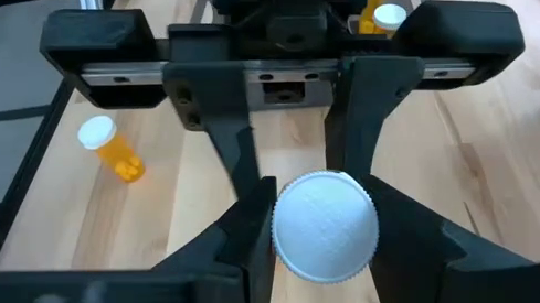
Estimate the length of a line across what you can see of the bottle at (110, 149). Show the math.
Real size ≈ 6.2 cm
Endpoints: (89, 120), (133, 181)
Size in the image = √((133 − 89)² + (181 − 120)²) = 75 px
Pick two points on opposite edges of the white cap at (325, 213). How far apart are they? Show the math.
Real size ≈ 2.5 cm
Endpoints: (325, 171), (325, 282)
Size in the image = 282 − 171 = 111 px
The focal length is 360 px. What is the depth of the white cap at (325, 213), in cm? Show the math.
Distance from the camera = focal length × real size ÷ size in the image = 360 × 2.5 ÷ 111 = 8.1 cm
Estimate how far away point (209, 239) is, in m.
0.07
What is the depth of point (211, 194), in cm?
28.8
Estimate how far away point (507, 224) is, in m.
0.24
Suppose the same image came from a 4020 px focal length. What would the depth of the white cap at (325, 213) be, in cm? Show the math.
Distance from the camera = focal length × real size ÷ size in the image = 4020 × 2.5 ÷ 111 = 90.5 cm
